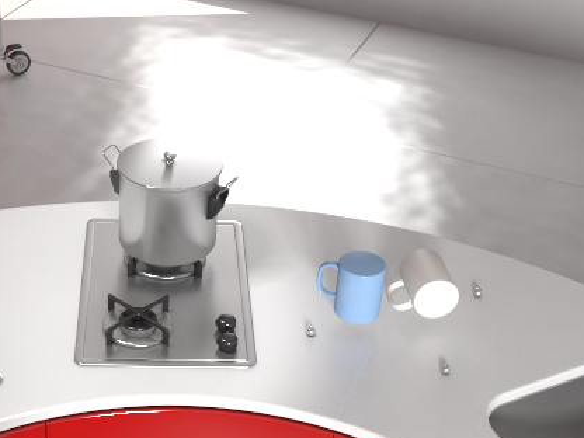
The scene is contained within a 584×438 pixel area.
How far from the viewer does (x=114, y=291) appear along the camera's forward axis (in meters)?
2.20

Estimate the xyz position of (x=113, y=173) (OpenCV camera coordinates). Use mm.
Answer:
(-323, -82, 2231)

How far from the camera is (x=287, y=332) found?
2.15 meters

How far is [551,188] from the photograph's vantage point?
4.47 m

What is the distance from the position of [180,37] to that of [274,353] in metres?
3.46

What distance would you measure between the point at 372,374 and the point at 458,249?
44 cm

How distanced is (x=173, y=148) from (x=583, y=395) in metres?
0.84

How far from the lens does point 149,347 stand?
6.78ft

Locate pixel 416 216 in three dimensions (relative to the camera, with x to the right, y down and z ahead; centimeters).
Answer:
(42, -1, 423)

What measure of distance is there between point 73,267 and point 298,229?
0.45 metres

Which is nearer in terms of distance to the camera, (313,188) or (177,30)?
(313,188)

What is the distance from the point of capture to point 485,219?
4.24 meters

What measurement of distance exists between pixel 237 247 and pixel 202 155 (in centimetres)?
21

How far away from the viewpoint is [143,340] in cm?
207

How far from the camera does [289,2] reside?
5765 millimetres

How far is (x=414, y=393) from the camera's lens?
6.67 ft

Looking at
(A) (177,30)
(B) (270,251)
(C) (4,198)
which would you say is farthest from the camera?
(A) (177,30)

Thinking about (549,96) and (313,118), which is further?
(549,96)

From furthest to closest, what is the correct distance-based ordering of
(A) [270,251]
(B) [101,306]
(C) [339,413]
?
(A) [270,251] > (B) [101,306] > (C) [339,413]

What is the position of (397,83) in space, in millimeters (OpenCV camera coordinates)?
(432, -555, 5120)

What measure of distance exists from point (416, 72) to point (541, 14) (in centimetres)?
63

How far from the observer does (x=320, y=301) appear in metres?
2.23

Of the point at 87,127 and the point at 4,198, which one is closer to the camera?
the point at 4,198
